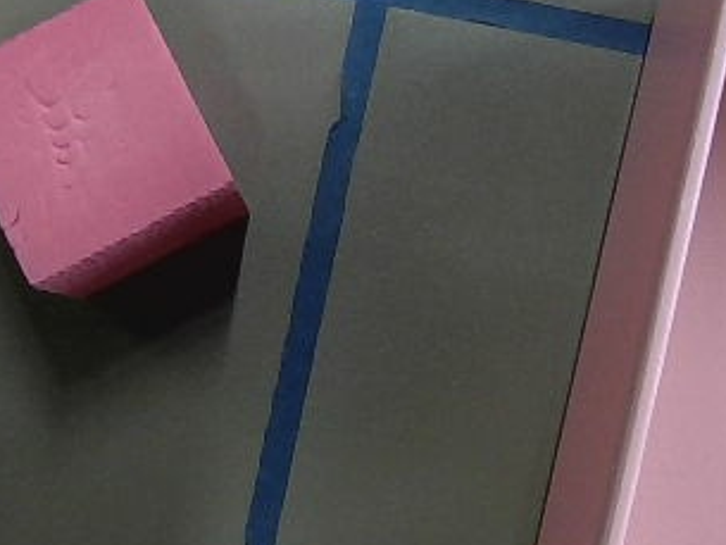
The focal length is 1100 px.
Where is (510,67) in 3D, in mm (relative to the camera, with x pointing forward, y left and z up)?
(351, -46, 64)

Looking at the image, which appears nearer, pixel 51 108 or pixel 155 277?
pixel 51 108

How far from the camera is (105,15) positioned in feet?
0.951

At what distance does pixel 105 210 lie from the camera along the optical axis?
0.287 metres

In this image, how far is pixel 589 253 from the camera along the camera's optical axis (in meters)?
0.348

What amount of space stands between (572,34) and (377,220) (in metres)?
0.085

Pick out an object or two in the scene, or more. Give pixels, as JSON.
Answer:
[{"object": "pink tray", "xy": [608, 458]}]

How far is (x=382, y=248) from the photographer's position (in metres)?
0.346

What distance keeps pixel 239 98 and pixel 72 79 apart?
0.230 feet

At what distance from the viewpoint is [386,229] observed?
0.346 meters

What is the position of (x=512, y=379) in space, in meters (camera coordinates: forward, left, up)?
(0.344, -0.047, -0.034)

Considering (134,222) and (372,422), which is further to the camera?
(372,422)

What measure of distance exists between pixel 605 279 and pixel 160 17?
0.160 m

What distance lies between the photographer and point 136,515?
339mm

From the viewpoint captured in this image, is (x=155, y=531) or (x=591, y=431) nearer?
(x=591, y=431)

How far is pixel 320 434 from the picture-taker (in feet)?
1.121

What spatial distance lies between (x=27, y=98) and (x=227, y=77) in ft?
0.252

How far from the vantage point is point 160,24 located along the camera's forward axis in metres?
0.349
